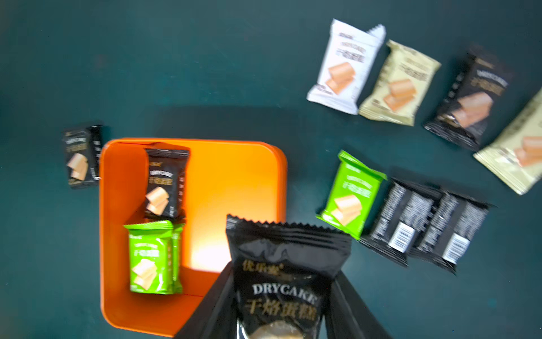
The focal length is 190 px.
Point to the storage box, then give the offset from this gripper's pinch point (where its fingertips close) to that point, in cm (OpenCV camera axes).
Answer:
(229, 181), offset (-5.6, -3.4, 14.4)

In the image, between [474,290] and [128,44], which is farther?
[128,44]

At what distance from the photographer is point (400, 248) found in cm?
20.0

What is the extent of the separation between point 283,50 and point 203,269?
0.276 m

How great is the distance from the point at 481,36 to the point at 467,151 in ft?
0.392

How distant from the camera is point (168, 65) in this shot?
25.3 centimetres

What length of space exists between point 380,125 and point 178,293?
0.312 meters

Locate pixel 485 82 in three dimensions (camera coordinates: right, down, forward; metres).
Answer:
(0.219, -0.082, 0.195)

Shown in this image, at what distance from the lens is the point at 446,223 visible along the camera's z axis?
7.71 inches

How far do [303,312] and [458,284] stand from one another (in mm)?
258

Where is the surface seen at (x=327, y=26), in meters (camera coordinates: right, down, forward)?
(0.066, -0.157, 0.228)

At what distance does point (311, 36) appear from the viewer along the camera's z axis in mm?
231

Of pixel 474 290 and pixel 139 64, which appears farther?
pixel 139 64

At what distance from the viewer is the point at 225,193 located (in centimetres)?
23.9

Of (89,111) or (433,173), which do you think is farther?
(89,111)

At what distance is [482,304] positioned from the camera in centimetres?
21.1

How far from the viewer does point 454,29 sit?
211mm

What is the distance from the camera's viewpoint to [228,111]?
241 millimetres
